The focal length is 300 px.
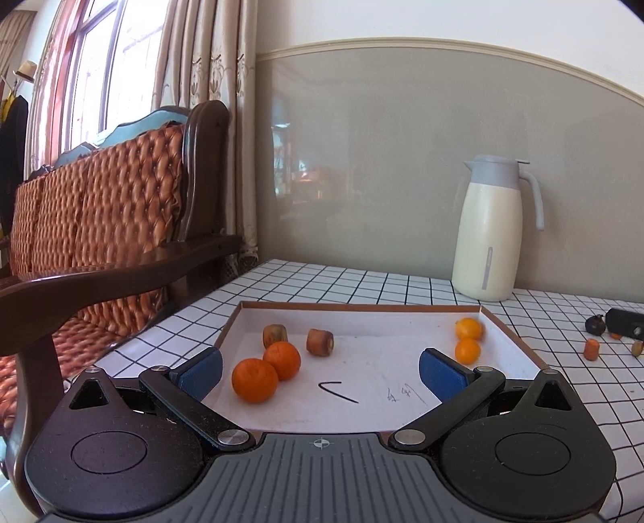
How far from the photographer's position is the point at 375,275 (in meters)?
0.650

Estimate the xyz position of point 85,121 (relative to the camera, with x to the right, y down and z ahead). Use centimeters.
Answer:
(-146.2, -96.6, 123.9)

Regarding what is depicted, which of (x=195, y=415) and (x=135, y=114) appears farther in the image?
(x=135, y=114)

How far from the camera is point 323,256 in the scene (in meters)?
0.754

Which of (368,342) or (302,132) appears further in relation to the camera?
(302,132)

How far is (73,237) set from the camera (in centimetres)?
74.6

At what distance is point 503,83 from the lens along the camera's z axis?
0.488 m

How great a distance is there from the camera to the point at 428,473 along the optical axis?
4.8 cm

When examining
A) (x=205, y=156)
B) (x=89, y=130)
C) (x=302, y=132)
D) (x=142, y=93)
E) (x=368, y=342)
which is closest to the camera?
(x=368, y=342)

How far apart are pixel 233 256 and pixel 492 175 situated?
24.80 inches

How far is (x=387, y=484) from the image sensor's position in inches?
1.81

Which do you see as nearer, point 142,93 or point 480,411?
point 480,411

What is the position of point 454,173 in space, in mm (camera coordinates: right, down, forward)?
(296, -233, 598)

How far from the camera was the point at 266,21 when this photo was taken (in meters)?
0.622

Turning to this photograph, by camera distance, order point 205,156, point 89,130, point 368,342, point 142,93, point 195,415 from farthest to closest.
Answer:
point 89,130, point 142,93, point 205,156, point 368,342, point 195,415

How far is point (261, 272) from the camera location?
0.656 m

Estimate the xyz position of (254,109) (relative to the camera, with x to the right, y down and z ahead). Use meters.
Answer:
(-0.175, -0.445, 0.696)

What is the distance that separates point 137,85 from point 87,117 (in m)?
0.688

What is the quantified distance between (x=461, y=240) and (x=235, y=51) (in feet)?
2.392

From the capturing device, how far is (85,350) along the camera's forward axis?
543 millimetres

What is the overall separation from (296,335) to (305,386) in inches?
4.08

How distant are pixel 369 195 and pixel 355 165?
78 mm

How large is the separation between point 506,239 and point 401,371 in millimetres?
342
